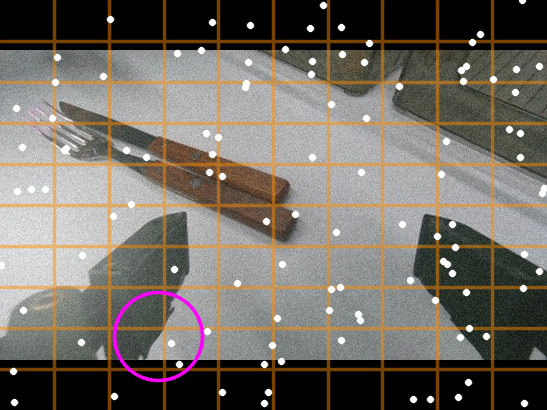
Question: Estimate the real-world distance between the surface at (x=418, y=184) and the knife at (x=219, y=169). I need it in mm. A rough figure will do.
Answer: 116mm

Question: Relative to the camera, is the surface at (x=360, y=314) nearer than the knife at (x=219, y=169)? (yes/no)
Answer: Yes

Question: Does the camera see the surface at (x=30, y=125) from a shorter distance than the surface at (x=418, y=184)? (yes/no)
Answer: No

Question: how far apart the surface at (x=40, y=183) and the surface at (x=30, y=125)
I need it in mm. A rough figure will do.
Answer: 69mm

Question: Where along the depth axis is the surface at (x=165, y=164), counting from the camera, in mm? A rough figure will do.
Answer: 169mm

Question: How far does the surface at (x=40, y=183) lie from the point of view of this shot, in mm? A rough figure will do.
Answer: 180mm

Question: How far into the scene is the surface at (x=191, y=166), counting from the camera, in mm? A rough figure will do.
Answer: 170mm

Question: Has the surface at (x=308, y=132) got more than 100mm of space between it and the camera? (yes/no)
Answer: Yes

